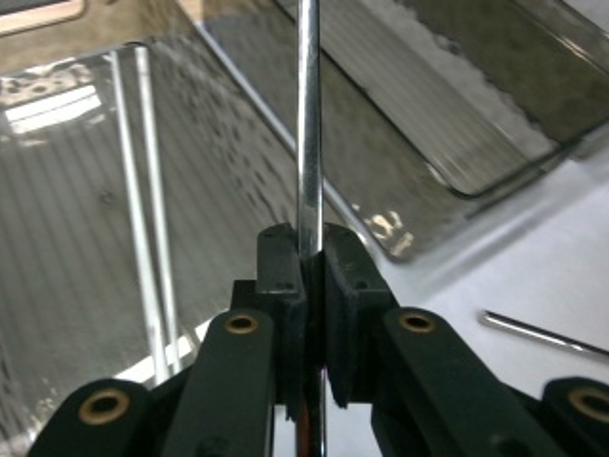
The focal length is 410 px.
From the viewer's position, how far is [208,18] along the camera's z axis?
0.318 m

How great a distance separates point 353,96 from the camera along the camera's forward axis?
0.710ft

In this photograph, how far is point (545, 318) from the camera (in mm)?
255

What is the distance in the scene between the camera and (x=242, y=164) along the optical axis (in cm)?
23.6

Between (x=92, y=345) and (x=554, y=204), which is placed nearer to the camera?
(x=92, y=345)

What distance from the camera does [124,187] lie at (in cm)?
24.2

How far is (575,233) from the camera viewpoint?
29.4 centimetres

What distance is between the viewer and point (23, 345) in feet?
0.620

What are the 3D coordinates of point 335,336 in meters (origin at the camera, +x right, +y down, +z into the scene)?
(0.006, 0.022, 0.084)

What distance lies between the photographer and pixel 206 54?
21.5cm

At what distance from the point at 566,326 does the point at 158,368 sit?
233mm

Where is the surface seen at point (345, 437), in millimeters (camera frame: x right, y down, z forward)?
(19, 101, 201)

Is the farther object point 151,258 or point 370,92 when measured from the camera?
point 370,92

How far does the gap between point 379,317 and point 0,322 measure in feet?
0.665

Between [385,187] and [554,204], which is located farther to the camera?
[554,204]

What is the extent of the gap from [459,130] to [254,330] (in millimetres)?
295

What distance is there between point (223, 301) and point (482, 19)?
26.6cm
